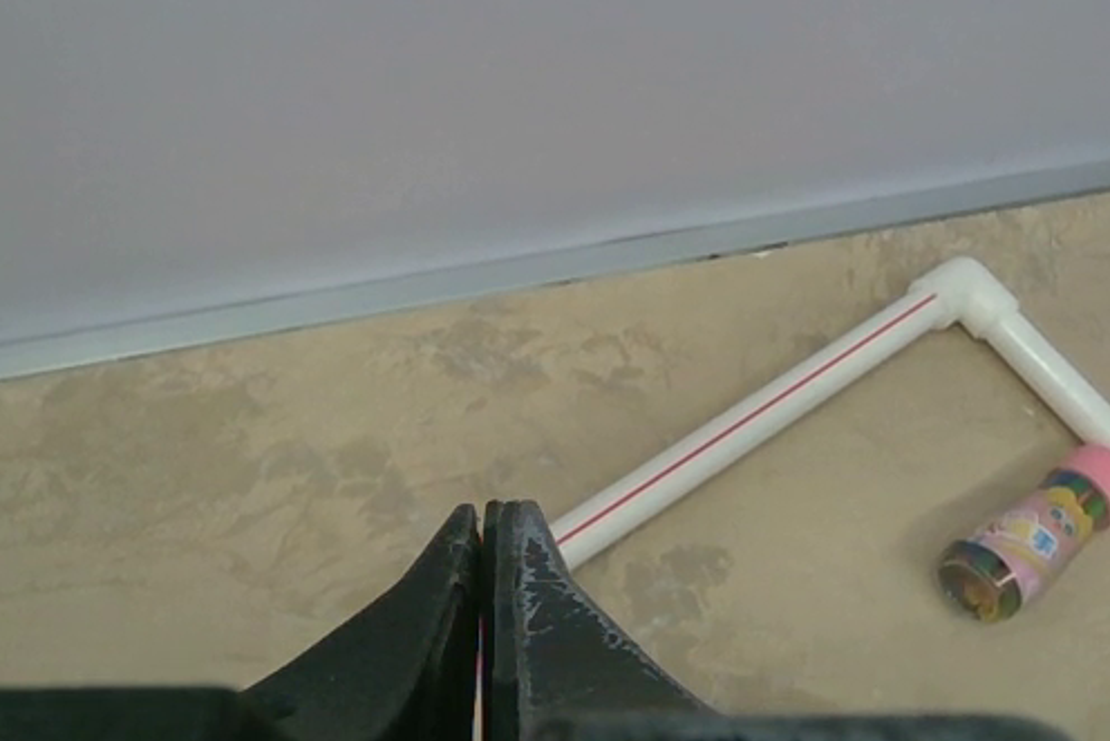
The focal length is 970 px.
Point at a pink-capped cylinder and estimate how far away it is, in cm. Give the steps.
Pixel: (1008, 560)
Edge pixels: (1019, 502), (1066, 564)
Span in pixels = √((1066 − 1019)² + (564 − 502)²) = 78 px
Actual span ≈ 3.8 cm
Distance = focal length × actual span / span in pixels = 970 × 3.8 / 78 = 47.3 cm
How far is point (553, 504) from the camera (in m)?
0.507
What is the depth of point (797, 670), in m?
0.479
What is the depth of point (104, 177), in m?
0.449
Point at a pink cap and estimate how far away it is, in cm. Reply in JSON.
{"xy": [1093, 460], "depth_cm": 51.9}
